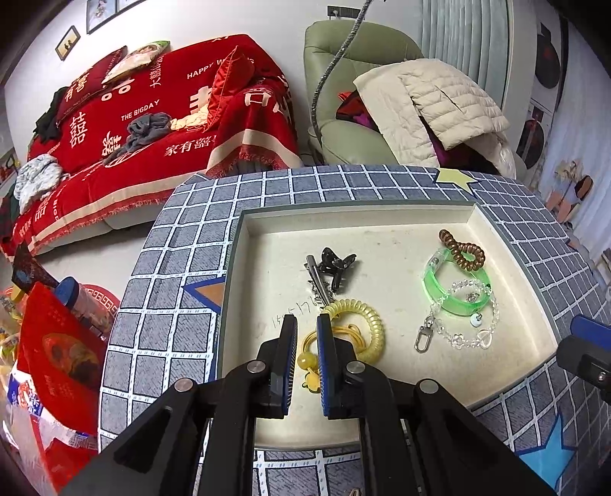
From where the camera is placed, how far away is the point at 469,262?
19.5 cm

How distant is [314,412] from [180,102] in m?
1.534

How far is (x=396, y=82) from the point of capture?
1.736 ft

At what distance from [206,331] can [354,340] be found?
122mm

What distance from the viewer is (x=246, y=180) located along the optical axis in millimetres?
337

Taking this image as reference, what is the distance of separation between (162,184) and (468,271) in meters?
1.014

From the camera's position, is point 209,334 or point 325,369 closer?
point 325,369

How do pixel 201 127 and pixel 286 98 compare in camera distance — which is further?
pixel 286 98

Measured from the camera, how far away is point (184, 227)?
27.2 centimetres

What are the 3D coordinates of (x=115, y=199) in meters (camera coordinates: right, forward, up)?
(-0.882, 0.784, 0.281)

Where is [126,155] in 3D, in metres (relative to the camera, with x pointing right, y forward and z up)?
(-0.863, 0.790, 0.504)

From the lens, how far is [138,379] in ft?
0.474

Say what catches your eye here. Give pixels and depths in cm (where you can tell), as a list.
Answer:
- cream tray (231, 290): 17.7 cm
- beige jacket (432, 99): 46.7 cm
- green bangle (451, 298)
- yellow spiral hair tie (363, 324)
- clear bead bracelet (474, 336)
- brown spiral tie (464, 250)

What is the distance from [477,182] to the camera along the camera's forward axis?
349 millimetres

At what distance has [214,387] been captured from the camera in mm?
73

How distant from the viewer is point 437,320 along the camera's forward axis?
178 millimetres

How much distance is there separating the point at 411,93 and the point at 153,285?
0.738m
